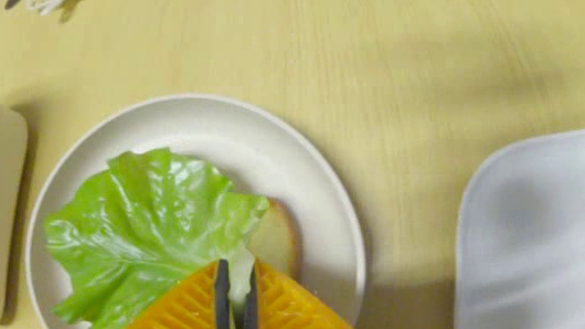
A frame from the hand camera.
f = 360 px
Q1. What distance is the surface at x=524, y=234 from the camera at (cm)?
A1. 16.0

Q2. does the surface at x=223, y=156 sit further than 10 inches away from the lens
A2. no

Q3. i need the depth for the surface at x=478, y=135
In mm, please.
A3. 190

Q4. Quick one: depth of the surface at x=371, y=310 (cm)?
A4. 16.9

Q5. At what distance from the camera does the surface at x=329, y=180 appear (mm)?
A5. 177

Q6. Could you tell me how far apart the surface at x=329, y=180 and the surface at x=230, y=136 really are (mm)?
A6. 69

